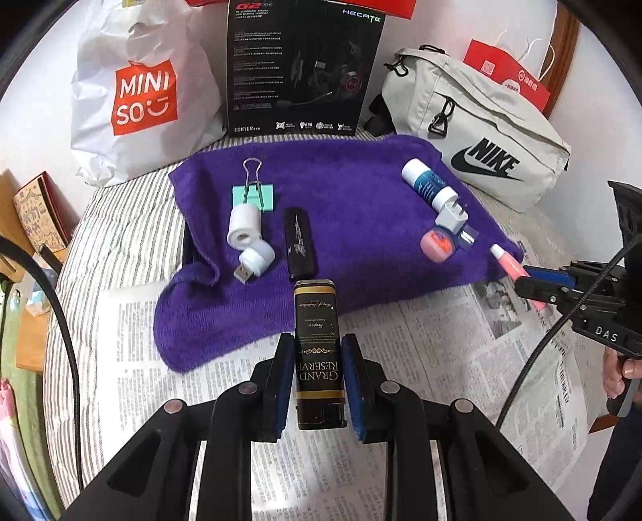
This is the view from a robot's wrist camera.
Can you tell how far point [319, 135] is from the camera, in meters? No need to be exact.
0.35 m, roughly.

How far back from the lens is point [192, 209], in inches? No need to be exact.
Estimated at 8 in.

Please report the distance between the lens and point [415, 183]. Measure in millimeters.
Point [415, 183] sits about 279 mm away.

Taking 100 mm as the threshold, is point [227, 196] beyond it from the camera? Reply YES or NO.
YES

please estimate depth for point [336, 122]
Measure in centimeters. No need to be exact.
It's roughly 34 cm from the lens.

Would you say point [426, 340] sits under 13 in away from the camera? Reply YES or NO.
YES

